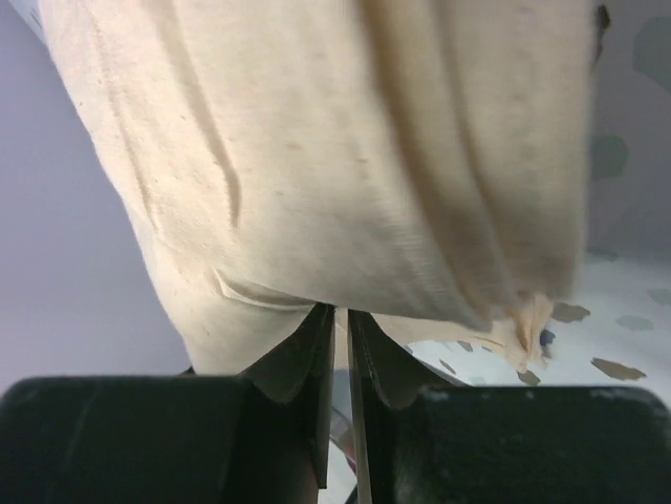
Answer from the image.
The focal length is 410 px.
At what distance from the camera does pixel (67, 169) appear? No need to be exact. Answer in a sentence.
Pixel (67, 169) appears at a camera distance of 64 centimetres.

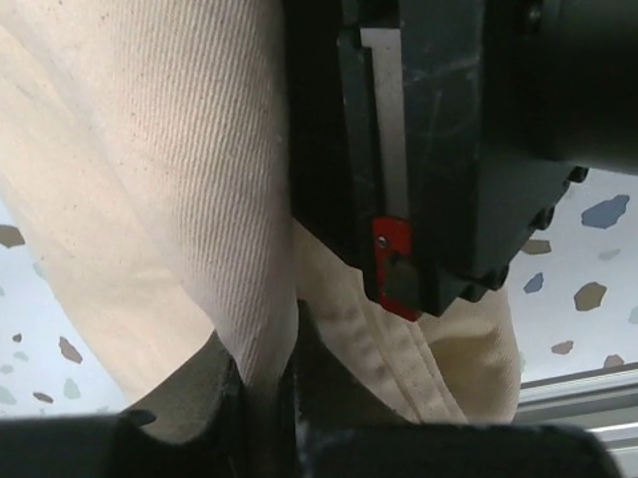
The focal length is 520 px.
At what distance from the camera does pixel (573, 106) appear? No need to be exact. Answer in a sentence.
Pixel (573, 106) appears at a camera distance of 6 centimetres.

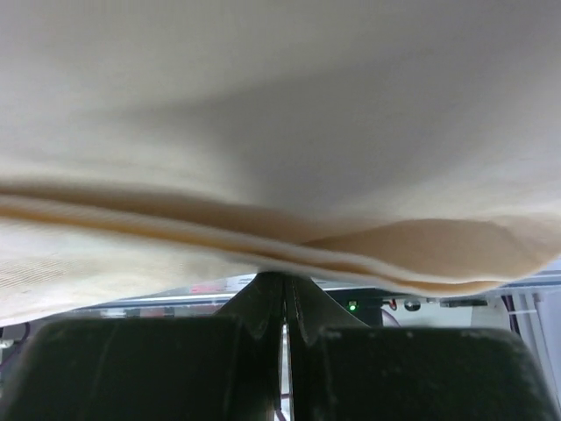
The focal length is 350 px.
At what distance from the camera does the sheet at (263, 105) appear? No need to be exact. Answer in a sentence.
The sheet at (263, 105) appears at a camera distance of 5 centimetres.

